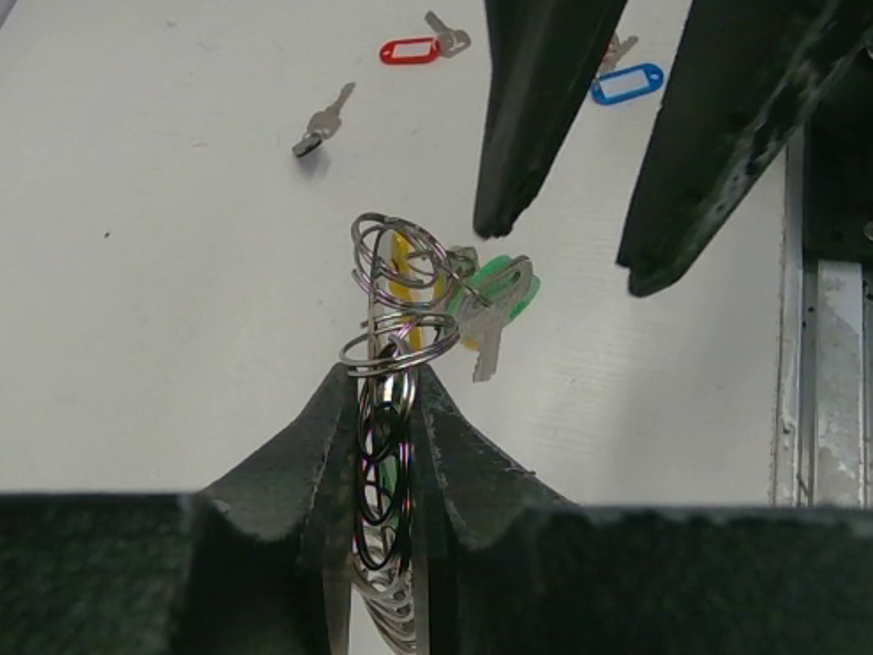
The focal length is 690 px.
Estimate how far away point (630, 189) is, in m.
0.44
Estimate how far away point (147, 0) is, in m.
0.64
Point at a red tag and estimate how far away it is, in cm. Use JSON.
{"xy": [410, 50], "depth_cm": 53.1}
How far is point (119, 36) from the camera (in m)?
0.63
